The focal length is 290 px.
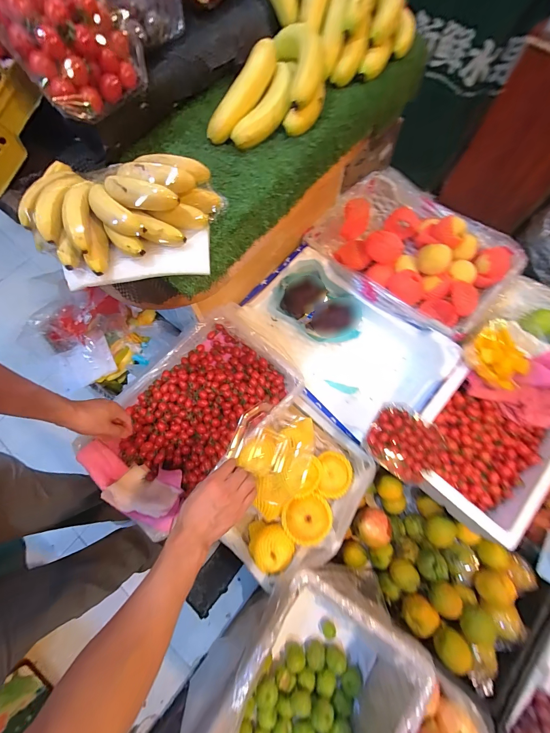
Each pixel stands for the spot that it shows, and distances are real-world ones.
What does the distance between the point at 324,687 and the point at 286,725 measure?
0.106m

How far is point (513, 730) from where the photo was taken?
63.8cm

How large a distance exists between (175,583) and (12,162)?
0.633 metres

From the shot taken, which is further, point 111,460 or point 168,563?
point 111,460

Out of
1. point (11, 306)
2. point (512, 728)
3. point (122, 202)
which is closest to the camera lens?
point (122, 202)

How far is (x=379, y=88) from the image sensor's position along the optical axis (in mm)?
486

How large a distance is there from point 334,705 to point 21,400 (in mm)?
848

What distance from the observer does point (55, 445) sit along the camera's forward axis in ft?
4.169

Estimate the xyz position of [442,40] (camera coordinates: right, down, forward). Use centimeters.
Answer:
(65.5, -127.6, 113.1)

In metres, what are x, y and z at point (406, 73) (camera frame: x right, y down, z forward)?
(0.236, -0.525, 0.517)

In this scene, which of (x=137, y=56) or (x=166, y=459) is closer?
(x=137, y=56)

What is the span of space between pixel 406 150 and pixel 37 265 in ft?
6.900

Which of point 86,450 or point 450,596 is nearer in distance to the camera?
point 86,450

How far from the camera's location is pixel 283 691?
613mm

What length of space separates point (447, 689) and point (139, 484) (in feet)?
2.734

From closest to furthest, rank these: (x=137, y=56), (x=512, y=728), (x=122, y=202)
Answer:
(x=122, y=202) → (x=137, y=56) → (x=512, y=728)

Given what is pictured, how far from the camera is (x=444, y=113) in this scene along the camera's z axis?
1.355m

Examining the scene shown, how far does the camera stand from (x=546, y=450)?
697 millimetres

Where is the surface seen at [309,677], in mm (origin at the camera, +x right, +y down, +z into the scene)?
(74, 667, 619)

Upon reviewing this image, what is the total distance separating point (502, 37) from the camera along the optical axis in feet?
3.327

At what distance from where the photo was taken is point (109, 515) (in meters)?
0.888

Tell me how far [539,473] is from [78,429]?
97.8 centimetres

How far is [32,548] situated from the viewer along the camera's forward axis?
1.007 metres
